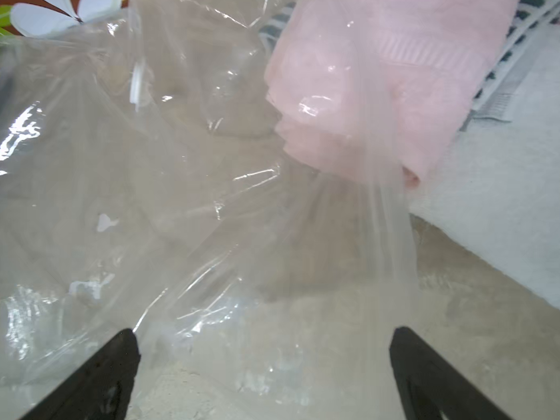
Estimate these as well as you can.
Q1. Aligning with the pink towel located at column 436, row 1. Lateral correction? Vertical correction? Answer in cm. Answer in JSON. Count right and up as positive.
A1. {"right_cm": 12.8, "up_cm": 11.6}

